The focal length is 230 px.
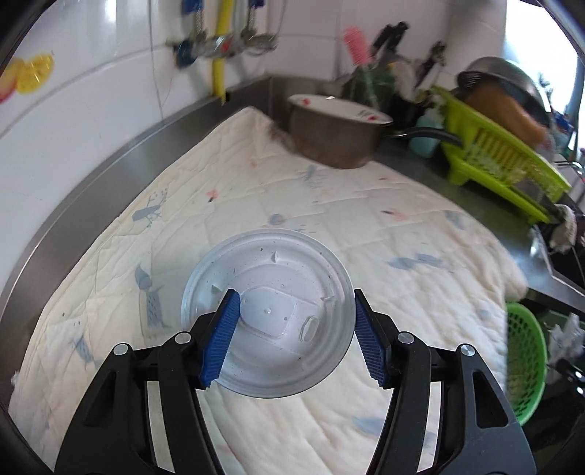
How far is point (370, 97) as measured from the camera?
43.5 cm

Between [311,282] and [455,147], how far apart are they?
0.451m

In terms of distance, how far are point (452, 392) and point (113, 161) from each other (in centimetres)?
30.9

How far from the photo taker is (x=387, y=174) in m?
0.375

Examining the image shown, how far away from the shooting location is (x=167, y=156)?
0.816 ft

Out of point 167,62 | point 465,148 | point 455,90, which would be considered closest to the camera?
point 167,62

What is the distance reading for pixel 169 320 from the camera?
7.35 inches

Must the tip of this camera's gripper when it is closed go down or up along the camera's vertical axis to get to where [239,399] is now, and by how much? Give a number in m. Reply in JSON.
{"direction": "down", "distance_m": 0.102}

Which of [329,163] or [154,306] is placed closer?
[154,306]

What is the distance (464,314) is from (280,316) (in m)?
0.232

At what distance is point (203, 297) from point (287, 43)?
525mm

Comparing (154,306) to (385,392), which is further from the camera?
(154,306)

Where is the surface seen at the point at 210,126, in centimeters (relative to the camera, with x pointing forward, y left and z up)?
(31.1, 13.4, 17.4)

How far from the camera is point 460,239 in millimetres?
278

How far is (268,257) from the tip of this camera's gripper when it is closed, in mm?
28

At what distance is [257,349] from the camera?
11.1 cm

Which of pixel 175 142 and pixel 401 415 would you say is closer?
pixel 401 415

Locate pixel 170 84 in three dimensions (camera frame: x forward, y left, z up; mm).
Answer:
(220, 170, 208)

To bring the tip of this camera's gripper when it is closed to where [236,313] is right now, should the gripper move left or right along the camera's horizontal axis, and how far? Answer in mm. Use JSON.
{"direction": "left", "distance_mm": 30}

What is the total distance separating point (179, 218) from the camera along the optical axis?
0.269 metres

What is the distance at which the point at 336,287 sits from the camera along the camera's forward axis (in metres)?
0.125

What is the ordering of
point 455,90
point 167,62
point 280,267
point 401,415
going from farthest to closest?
1. point 455,90
2. point 167,62
3. point 280,267
4. point 401,415

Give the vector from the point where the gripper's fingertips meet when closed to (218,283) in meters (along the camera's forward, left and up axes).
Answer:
(0.001, 0.047, 0.006)

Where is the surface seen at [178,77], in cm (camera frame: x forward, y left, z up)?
(22.6, 16.3, 22.3)

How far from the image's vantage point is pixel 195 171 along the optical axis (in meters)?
0.297

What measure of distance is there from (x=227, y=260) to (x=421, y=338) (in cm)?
20.1
